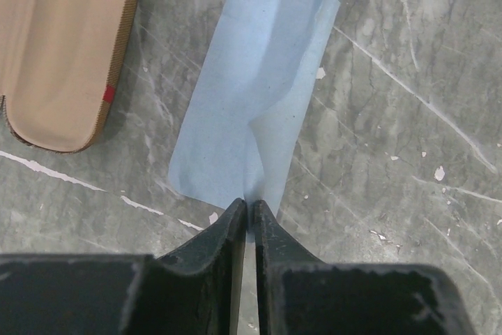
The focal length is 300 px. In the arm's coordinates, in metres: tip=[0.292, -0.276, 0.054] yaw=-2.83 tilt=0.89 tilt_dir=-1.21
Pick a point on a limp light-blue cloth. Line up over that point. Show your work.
Limp light-blue cloth: at (233, 153)
Where the gripper would land: (256, 197)
Offset right in the picture ≈ -0.015 m
Offset up in the picture ≈ 0.028 m
Picture right, in the arm's axes = (cos(yaw), sin(yaw)) = (cos(-2.83), sin(-2.83)) = (-0.952, -0.307)
Picture up, in the arm's axes = (-sin(yaw), cos(yaw)) = (0.307, -0.952)
Move = offset right × picture right + offset up × picture up = -0.015 × (-0.952, -0.307) + 0.028 × (0.307, -0.952) = (0.023, -0.022) m
Target = tip + move = (0.292, -0.276) + (0.023, -0.022) = (0.315, -0.298) m
Distance to move = √(0.023² + (-0.022)²) = 0.032 m
Lined up before the move (within 0.02 m)? 0.032 ≥ 0.02, so no
